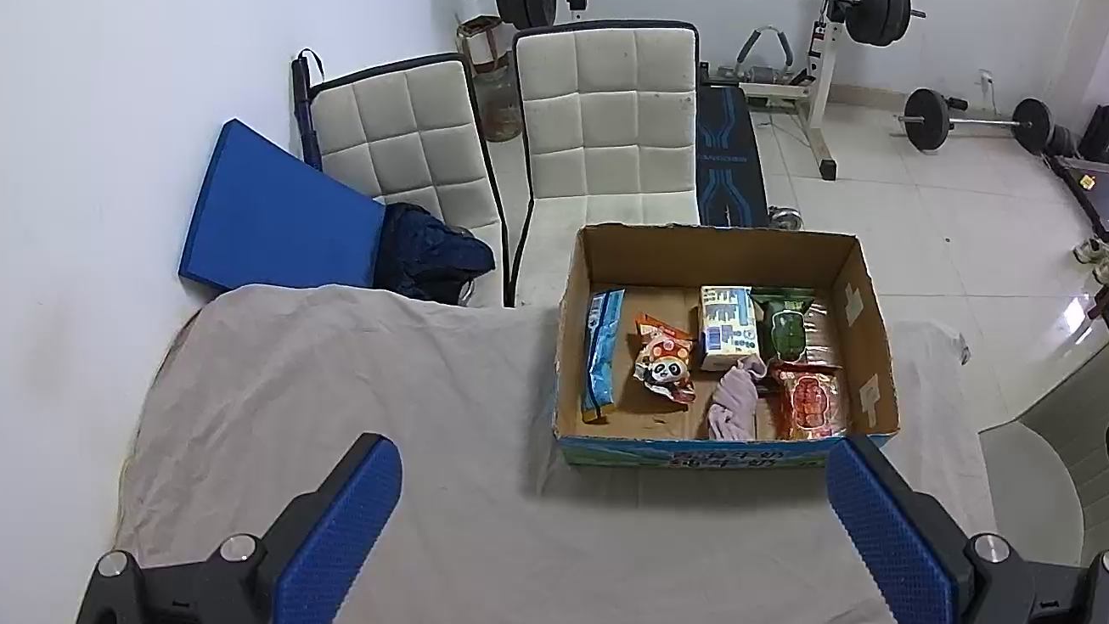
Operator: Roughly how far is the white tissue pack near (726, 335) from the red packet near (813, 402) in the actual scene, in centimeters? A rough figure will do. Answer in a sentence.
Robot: The distance from the white tissue pack near (726, 335) to the red packet near (813, 402) is 12 centimeters.
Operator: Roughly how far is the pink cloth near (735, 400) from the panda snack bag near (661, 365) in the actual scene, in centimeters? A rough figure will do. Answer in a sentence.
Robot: The distance from the pink cloth near (735, 400) to the panda snack bag near (661, 365) is 9 centimeters.
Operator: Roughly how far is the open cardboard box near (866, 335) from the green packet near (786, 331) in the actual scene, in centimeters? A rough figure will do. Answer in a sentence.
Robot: The distance from the open cardboard box near (866, 335) to the green packet near (786, 331) is 9 centimeters.
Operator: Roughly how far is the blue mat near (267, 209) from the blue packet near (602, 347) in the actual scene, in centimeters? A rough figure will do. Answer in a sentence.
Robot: The distance from the blue mat near (267, 209) to the blue packet near (602, 347) is 66 centimeters.
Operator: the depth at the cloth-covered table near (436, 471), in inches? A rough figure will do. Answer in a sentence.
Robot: The depth of the cloth-covered table near (436, 471) is 20 inches.
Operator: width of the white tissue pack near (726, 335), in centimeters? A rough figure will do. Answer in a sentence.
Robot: To grasp the white tissue pack near (726, 335), the gripper must open about 6 centimeters.
